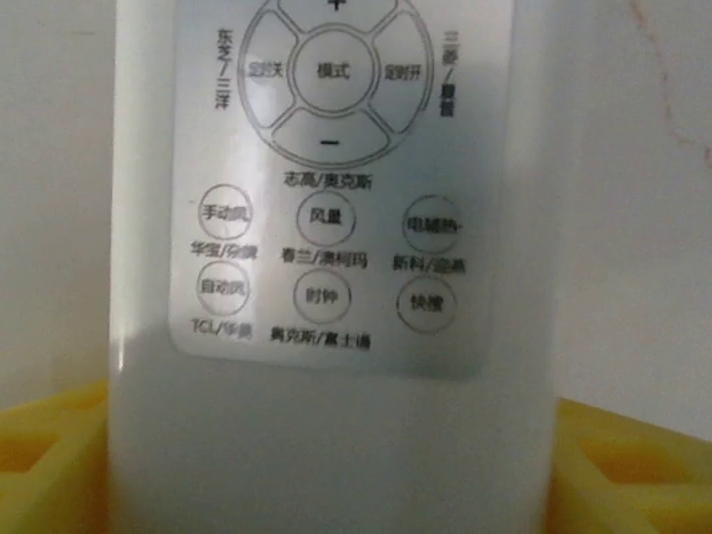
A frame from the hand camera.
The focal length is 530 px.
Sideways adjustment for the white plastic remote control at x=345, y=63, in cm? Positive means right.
0.3

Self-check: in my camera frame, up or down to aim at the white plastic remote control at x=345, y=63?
up

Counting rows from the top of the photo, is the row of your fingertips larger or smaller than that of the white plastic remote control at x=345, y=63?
larger

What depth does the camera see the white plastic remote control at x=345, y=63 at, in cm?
5.8

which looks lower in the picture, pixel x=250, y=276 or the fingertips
the fingertips

